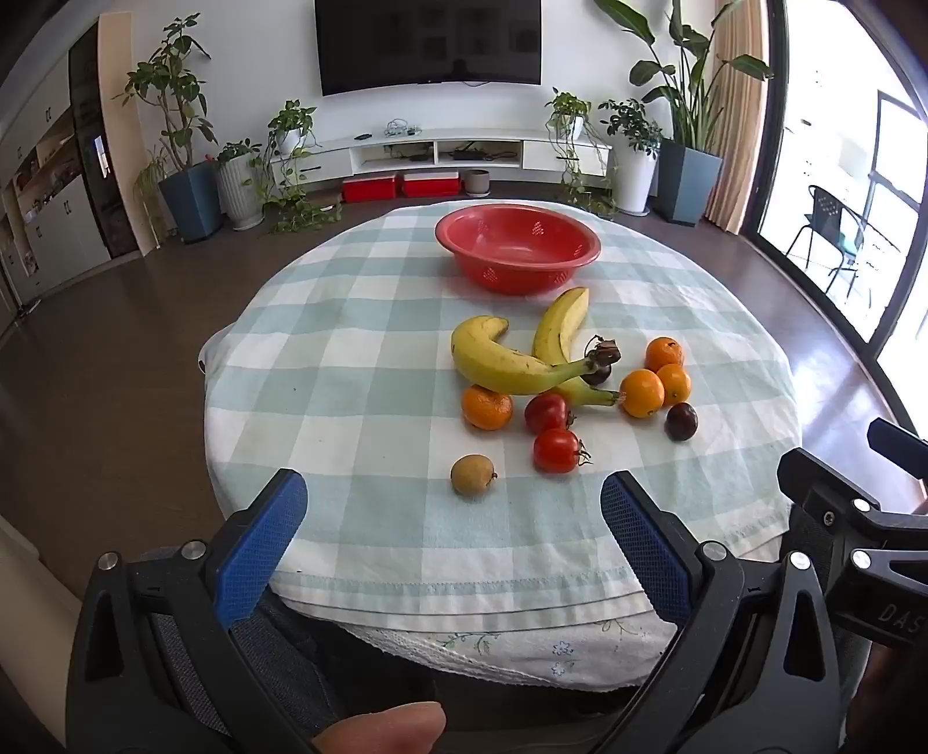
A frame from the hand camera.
Q1. Compute the depth of the red bowl at (518, 244) in camera coordinates.
A: 76.4 cm B: 48.6 cm
A1. B: 48.6 cm

Q2. The low white cabinet at (453, 151) and the small brown fruit at (473, 475): which is further from the camera?
A: the low white cabinet B: the small brown fruit
A2. A: the low white cabinet

Q3. Is the small brown fruit at (473, 475) small enough across to fit a 2 cm opening?
A: Yes B: No
A3. B: No

Q4. How far does the green-checked cloth at (360, 360) lie from the point of view of this shot?
A: 33.5 cm B: 7.9 cm C: 16.3 cm
A4. A: 33.5 cm

